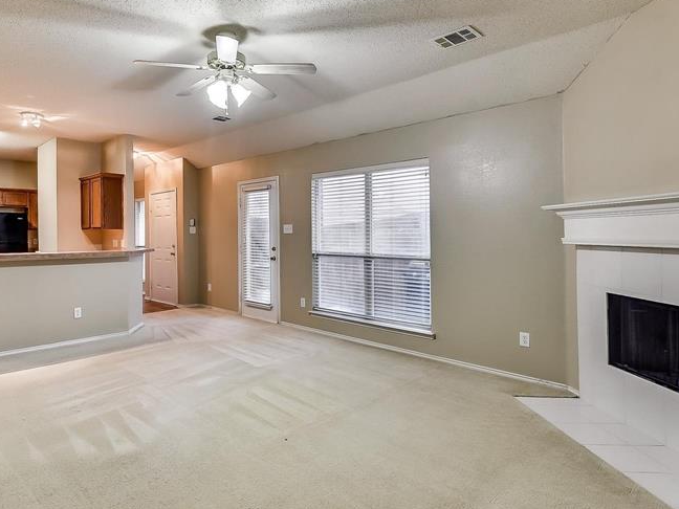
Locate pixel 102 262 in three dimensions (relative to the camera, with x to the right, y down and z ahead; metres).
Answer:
(-2.95, 0.10, 4.68)

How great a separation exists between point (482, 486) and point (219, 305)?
17.2 ft

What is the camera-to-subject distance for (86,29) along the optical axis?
245cm

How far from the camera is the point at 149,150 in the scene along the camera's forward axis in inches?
249

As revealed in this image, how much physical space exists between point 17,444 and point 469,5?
151 inches

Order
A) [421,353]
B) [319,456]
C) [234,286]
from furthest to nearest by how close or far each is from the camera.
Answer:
[234,286] → [421,353] → [319,456]

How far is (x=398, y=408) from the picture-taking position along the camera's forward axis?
3.25 metres

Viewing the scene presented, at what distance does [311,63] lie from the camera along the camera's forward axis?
3.33 m

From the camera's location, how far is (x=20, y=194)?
22.2ft

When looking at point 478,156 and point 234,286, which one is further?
point 234,286

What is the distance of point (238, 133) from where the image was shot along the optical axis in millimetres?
5482

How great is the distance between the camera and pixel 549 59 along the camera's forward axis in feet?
11.2

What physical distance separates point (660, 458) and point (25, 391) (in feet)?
14.1

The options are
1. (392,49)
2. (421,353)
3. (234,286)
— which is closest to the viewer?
(392,49)

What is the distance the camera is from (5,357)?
378 centimetres

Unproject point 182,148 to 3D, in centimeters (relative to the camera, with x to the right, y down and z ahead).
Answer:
(-258, -174, 631)

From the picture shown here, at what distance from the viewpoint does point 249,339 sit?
16.4 feet

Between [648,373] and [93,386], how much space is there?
3942 mm

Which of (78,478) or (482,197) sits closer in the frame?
(78,478)

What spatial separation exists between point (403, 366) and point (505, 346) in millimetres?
910

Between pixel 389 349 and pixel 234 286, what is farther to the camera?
pixel 234 286

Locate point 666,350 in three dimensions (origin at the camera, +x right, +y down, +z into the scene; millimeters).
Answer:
(1904, 560, 2981)

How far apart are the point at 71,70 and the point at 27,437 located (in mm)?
2805
